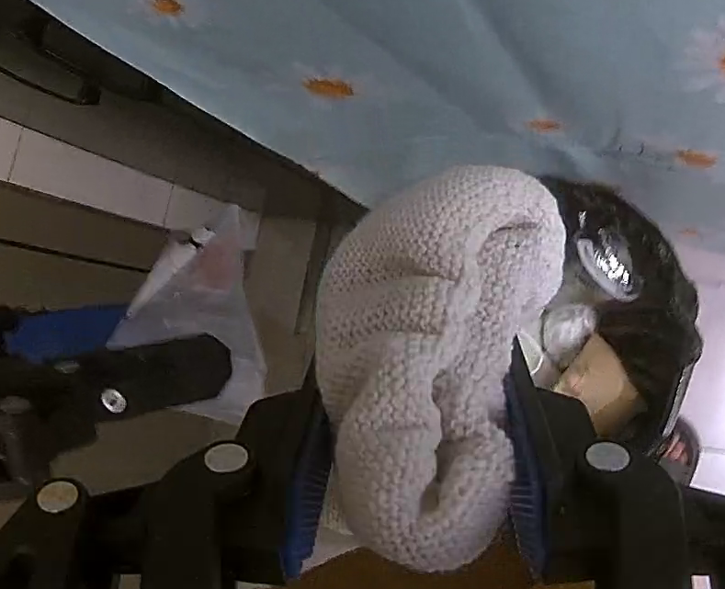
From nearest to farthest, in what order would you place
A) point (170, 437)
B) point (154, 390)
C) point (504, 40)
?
1. point (154, 390)
2. point (504, 40)
3. point (170, 437)

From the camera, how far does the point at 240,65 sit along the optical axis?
231mm

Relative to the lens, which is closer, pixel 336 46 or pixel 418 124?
pixel 336 46

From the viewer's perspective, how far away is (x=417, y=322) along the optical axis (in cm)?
9.7

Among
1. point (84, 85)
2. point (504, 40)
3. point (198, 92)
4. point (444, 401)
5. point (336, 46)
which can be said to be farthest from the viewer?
point (84, 85)

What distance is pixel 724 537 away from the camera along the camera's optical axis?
64mm

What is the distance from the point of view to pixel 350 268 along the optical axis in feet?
0.371

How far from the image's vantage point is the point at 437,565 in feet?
0.288

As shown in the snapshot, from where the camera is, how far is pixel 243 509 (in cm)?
7.6

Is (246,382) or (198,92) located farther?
(198,92)

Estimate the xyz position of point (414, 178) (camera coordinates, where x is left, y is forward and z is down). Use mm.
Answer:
(-36, 382, -79)

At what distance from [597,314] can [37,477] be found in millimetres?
412

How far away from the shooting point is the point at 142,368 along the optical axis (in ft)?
0.443

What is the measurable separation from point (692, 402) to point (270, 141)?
748mm

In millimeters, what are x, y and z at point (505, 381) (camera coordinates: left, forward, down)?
(-25, 99, 16)

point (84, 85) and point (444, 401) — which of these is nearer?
point (444, 401)

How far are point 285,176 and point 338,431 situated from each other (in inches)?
39.88

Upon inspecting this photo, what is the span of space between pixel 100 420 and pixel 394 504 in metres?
0.076

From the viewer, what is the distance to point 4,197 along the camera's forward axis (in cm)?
63.2

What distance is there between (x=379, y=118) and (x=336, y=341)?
7.80 inches

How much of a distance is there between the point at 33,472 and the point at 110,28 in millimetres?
184

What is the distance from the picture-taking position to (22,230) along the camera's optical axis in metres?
0.670

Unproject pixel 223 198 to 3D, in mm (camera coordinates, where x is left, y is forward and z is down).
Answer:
(254, 999, -170)
